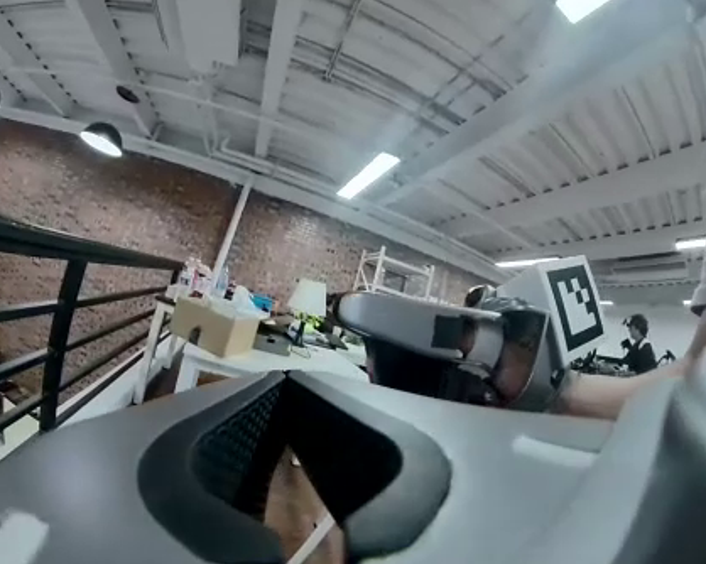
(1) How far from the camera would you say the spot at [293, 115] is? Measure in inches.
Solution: Looks like 103.3 in.
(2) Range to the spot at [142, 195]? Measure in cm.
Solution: Looks like 284.6 cm.
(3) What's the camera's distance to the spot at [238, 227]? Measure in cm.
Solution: Roughly 352.2 cm.
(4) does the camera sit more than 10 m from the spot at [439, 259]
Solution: No.
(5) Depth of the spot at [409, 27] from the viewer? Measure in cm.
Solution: The camera is 139.3 cm from the spot at [409, 27].
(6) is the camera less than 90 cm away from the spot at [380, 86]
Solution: No.
